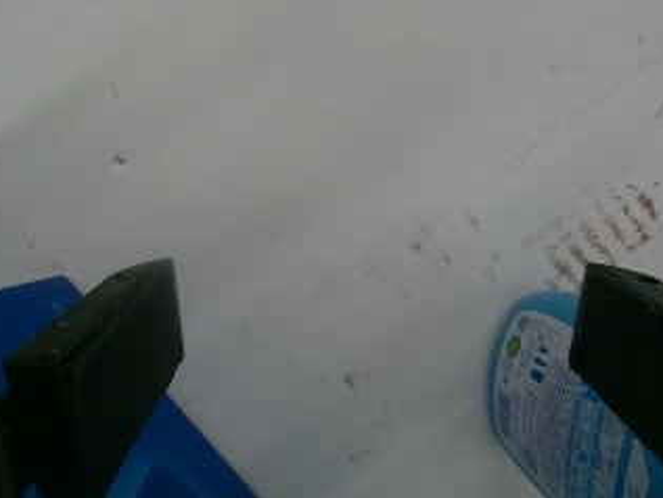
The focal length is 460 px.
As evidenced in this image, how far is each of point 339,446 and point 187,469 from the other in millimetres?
79

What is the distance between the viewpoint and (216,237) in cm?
22.1

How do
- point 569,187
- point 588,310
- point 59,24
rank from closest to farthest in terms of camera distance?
point 588,310 → point 59,24 → point 569,187

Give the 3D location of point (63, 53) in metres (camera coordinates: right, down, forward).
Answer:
(-0.125, -0.091, 0.209)

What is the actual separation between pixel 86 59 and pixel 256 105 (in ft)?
0.266

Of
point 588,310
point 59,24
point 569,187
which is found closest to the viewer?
point 588,310

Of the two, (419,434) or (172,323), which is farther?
(419,434)

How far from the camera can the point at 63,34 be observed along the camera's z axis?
0.208 meters

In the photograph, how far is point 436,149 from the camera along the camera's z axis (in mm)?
225

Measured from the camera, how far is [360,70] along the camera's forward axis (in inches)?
8.62

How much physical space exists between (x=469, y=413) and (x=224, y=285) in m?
0.144

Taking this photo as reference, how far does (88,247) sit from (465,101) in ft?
0.646

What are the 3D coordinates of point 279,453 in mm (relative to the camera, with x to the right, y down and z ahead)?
(-27, 105, 233)

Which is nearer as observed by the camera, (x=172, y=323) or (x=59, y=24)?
(x=172, y=323)

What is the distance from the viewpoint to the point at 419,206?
0.745 ft

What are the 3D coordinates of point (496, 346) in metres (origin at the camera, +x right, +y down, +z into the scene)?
(0.086, 0.051, 0.237)

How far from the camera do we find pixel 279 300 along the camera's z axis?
0.741ft

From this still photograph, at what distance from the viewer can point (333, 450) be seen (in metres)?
0.236

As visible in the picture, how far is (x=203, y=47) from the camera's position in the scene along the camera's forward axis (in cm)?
21.3

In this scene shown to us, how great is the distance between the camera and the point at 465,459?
0.242 metres

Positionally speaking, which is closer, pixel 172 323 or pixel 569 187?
pixel 172 323

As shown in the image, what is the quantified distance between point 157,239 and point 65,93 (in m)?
0.080

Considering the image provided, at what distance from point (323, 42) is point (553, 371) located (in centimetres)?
17.9
